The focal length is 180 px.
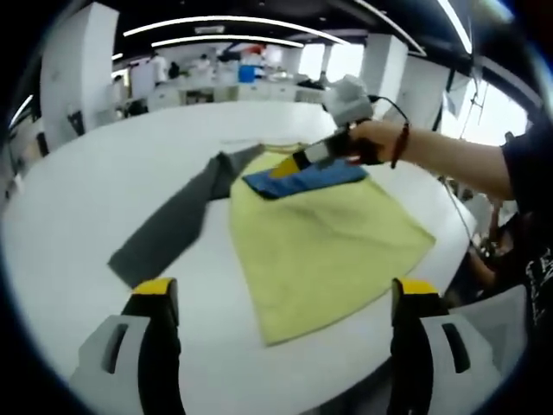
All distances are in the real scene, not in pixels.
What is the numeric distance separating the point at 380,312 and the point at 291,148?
43.1cm

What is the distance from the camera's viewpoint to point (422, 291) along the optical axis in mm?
69

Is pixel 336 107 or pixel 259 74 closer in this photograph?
pixel 336 107

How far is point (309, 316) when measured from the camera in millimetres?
179

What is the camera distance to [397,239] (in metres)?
0.284

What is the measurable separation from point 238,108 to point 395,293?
930mm

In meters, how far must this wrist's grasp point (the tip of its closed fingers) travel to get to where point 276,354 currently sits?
0.104

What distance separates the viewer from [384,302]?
0.195 metres

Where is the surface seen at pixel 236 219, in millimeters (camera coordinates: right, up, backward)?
(-72, -22, -275)

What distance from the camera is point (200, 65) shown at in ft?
12.851

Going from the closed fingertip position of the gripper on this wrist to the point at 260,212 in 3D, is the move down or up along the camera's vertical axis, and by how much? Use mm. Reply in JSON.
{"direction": "up", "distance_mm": 38}

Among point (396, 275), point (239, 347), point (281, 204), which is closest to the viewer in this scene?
point (239, 347)

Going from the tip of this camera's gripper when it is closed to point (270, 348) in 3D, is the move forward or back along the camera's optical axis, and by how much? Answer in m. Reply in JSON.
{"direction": "forward", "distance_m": 0.022}

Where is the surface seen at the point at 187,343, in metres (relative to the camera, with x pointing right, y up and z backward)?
(-0.101, -0.146, -0.131)

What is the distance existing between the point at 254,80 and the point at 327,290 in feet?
8.267

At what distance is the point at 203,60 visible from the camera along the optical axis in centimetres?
386.4

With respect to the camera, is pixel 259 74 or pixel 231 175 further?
pixel 259 74

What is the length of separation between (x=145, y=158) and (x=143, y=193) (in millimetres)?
165

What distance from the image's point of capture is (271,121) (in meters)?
0.670

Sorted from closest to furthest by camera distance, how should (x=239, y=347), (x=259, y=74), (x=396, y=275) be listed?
1. (x=239, y=347)
2. (x=396, y=275)
3. (x=259, y=74)

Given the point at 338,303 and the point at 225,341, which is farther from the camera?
the point at 338,303

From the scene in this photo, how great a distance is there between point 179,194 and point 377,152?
33.9 cm

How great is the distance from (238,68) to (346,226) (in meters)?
2.421

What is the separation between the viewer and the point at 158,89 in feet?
4.931

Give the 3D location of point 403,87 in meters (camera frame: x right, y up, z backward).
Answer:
(3.027, 2.950, -3.210)

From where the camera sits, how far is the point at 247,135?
53.1 cm

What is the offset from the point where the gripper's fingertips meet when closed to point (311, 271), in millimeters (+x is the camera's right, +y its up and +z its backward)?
(39, -35, -100)
